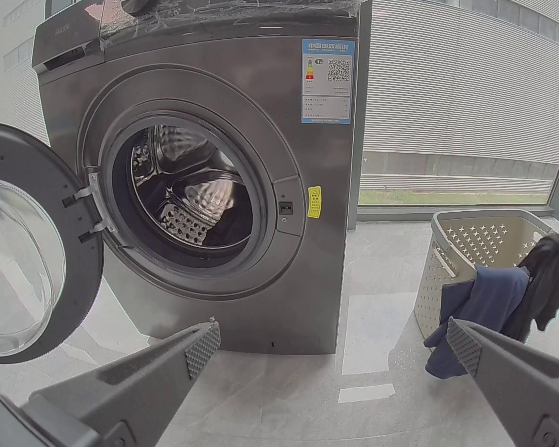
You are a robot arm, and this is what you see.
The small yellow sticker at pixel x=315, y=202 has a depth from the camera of 37.4cm.
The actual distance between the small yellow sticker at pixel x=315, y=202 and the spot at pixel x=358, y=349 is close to 49.7cm.
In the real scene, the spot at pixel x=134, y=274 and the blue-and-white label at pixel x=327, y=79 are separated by 56.7cm, point to point.
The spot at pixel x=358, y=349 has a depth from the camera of 63.3cm.
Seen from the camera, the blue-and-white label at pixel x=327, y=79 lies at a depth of 27.7cm.
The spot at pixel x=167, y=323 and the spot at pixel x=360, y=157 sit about 90.1cm from each other.
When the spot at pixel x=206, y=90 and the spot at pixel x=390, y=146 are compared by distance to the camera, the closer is the spot at pixel x=206, y=90.
